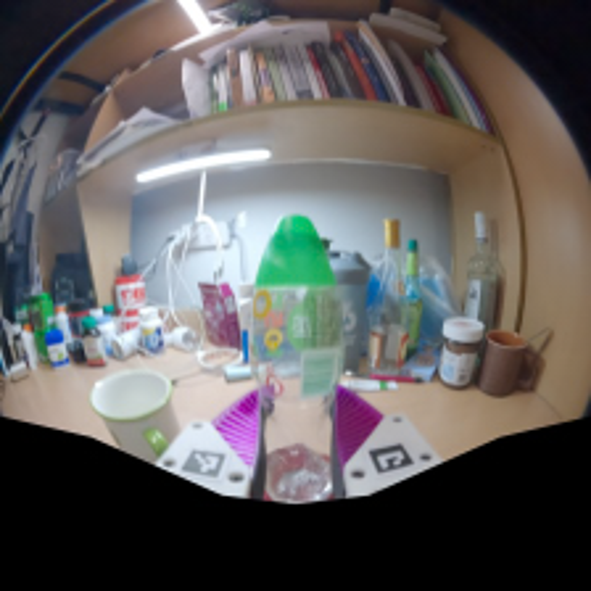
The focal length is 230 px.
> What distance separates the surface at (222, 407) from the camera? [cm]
29.7 centimeters
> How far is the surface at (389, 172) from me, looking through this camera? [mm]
588 millimeters
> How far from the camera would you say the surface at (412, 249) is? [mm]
407 millimeters
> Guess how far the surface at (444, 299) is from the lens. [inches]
16.1 inches
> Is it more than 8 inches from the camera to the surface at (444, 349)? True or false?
true
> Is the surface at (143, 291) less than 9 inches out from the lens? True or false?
false
